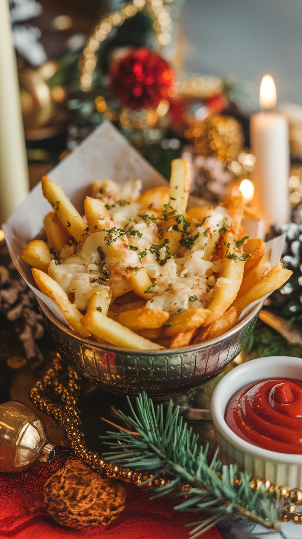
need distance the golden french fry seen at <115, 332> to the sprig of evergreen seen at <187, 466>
Roughly 8.7 centimetres
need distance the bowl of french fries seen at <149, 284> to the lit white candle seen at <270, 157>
Roughly 26.9 centimetres
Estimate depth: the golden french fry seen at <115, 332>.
Roughly 41.7 centimetres
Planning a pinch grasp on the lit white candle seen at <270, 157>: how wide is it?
Roughly 3.0 centimetres
